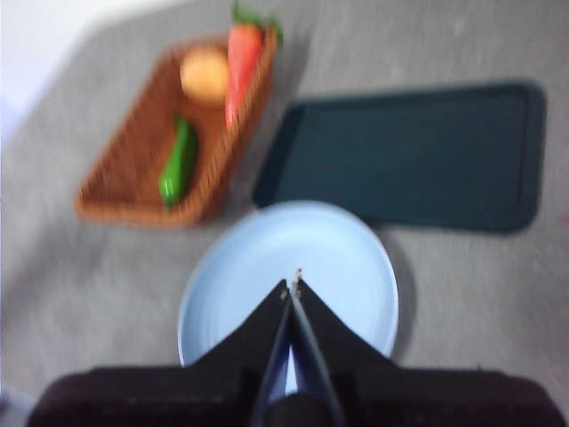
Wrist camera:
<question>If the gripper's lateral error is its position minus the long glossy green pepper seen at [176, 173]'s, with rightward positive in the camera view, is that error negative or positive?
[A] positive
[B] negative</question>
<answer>A</answer>
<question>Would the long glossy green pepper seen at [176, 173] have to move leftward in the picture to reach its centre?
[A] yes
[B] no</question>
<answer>B</answer>
